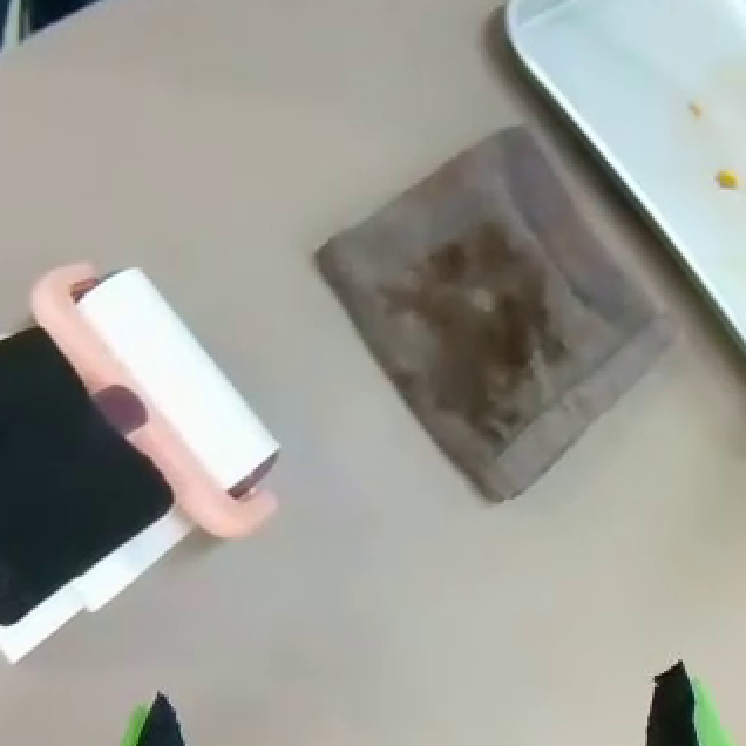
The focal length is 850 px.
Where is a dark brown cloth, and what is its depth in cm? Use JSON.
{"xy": [482, 294], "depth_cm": 45.0}
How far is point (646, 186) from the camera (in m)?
0.51
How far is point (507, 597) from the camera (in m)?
0.43
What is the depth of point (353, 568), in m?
0.41
